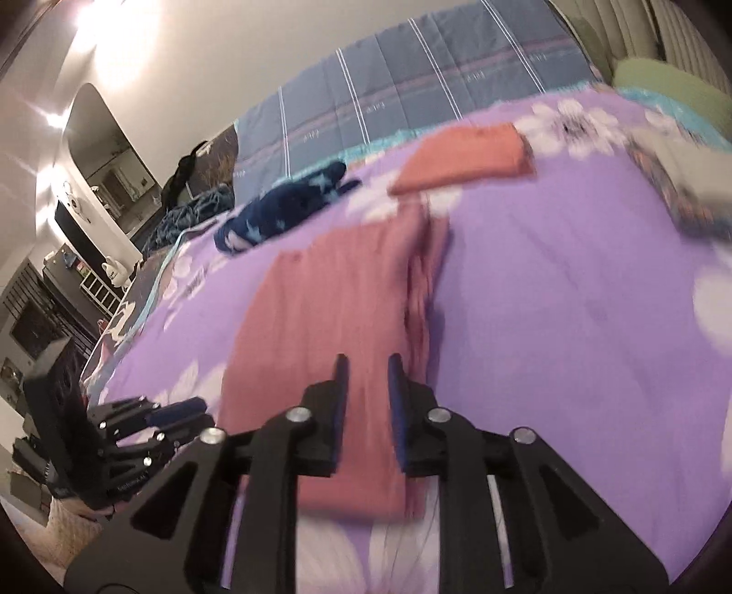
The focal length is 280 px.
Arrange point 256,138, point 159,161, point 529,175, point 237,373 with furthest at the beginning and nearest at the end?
point 159,161
point 256,138
point 529,175
point 237,373

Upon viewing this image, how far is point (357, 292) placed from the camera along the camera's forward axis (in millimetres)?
245

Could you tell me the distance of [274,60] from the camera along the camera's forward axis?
918 millimetres

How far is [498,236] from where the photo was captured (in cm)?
21.3

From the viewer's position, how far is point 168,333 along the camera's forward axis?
0.469m

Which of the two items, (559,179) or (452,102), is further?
(452,102)

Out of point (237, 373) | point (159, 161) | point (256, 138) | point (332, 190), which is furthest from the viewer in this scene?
point (159, 161)

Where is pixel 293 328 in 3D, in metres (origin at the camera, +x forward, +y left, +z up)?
(0.252, 0.068, -0.035)

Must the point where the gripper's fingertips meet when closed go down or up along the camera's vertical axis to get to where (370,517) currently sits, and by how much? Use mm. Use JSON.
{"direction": "down", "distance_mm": 96}

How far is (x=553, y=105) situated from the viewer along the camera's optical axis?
0.407 metres

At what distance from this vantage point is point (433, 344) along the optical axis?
18.0 centimetres

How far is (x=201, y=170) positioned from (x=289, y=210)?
1163 millimetres

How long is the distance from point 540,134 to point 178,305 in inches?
35.39

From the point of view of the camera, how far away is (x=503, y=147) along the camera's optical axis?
0.326 metres

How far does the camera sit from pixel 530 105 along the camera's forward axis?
1.455 feet

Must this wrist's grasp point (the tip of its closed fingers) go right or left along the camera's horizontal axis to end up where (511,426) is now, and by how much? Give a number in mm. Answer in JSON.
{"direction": "right", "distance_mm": 75}

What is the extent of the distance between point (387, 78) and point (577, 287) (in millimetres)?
963

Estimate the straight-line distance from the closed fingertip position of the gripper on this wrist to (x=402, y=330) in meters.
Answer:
0.055

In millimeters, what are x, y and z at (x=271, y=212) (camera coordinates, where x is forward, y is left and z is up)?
(453, 164, 135)

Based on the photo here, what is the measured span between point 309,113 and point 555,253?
1.026m

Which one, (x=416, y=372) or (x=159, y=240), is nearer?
(x=416, y=372)

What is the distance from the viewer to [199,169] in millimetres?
1199

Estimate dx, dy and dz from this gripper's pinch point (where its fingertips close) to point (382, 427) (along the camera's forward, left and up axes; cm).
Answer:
(1.8, -0.8, -4.2)

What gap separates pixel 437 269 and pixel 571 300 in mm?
109

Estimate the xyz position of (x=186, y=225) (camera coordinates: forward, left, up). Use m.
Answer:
(1.067, 0.815, 0.294)

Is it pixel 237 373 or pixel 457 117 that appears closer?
pixel 237 373

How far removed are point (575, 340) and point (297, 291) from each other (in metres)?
0.259
